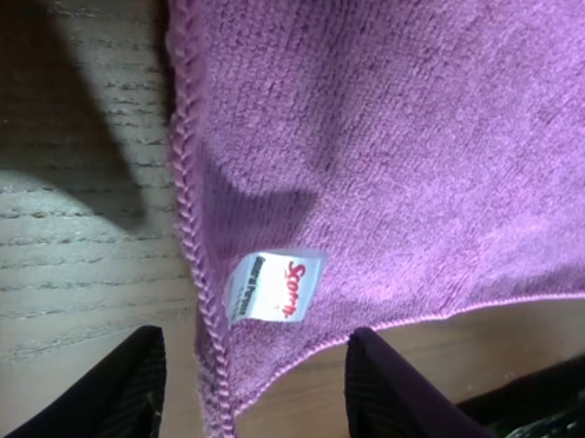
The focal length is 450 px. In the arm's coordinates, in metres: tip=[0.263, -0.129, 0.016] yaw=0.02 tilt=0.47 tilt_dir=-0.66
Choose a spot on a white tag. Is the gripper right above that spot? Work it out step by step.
White tag: at (273, 281)
Where the gripper would land: (212, 266)
Offset right in the image ≈ 0.018 m
Offset up in the image ≈ -0.016 m
Image right, in the arm's axes = (cos(yaw), sin(yaw)) = (cos(0.02), sin(0.02)) = (1.000, 0.020)
Image up, in the arm's axes = (-sin(yaw), cos(yaw)) = (-0.020, 1.000)
Move = offset right × image right + offset up × image up = 0.018 × (1.000, 0.020) + (-0.016) × (-0.020, 1.000) = (0.018, -0.016) m
New position = tip + move = (0.263, -0.129) + (0.018, -0.016) = (0.281, -0.145) m
Distance to move = √(0.018² + (-0.016)²) = 0.024 m
Lined up (within 0.02 m)? 0.024 ≥ 0.02, so no
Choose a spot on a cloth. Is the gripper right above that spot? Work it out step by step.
Cloth: at (433, 113)
Where the gripper would land: (212, 266)
Offset right in the image ≈ 0.057 m
Offset up in the image ≈ 0.031 m
Image right, in the arm's axes = (cos(yaw), sin(yaw)) = (cos(0.02), sin(0.02)) = (1.000, 0.020)
Image up, in the arm's axes = (-sin(yaw), cos(yaw)) = (-0.020, 1.000)
Move = offset right × image right + offset up × image up = 0.057 × (1.000, 0.020) + 0.031 × (-0.020, 1.000) = (0.056, 0.032) m
New position = tip + move = (0.263, -0.129) + (0.056, 0.032) = (0.319, -0.097) m
Distance to move = √(0.056² + 0.032²) = 0.064 m
Lined up (within 0.02 m)? 0.064 ≥ 0.02, so no
